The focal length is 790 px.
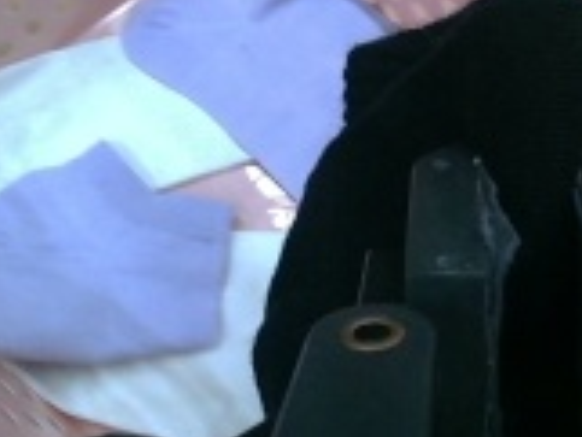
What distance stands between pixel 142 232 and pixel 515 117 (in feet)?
0.761

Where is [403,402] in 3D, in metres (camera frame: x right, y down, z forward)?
(0.009, 0.015, 0.063)

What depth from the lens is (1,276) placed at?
0.962 feet

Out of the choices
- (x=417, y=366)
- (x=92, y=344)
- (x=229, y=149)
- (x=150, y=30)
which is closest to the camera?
(x=417, y=366)

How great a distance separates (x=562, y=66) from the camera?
0.305ft

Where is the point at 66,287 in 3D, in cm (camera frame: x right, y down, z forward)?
(-7.6, 2.3, 29.9)

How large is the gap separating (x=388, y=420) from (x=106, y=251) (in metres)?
0.259

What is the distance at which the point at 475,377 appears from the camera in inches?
3.02

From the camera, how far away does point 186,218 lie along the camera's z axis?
12.35 inches

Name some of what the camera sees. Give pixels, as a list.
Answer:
- black sock (522, 99)

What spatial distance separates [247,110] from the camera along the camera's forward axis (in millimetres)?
335

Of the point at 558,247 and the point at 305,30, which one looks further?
the point at 305,30

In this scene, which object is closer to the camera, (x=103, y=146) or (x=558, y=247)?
(x=558, y=247)

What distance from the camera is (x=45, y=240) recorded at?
0.313 metres

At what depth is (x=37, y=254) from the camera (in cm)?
30.6

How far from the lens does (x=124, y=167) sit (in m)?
0.329

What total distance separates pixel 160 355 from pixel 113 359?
0.051 feet

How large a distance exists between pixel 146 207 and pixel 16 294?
0.178 ft
